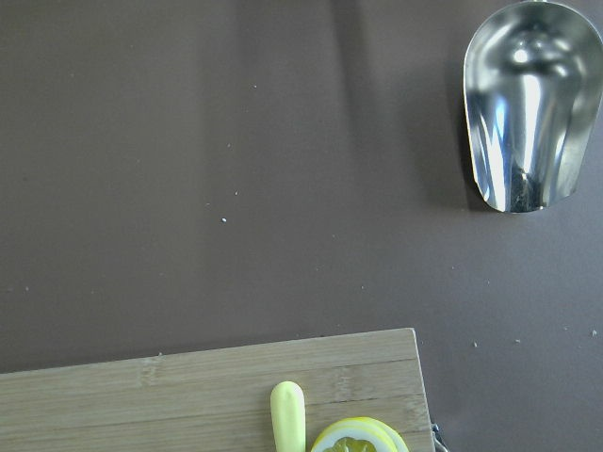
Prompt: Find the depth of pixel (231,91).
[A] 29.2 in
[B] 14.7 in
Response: B

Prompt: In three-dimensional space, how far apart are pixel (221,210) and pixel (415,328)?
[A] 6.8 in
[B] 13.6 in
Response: A

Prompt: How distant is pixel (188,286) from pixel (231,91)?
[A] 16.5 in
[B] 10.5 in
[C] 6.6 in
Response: C

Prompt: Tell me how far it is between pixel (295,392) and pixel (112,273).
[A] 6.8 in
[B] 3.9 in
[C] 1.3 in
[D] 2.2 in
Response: A

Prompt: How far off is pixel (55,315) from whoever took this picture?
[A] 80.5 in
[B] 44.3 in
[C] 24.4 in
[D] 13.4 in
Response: D

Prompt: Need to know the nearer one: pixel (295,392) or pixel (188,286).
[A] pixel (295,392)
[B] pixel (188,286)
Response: A

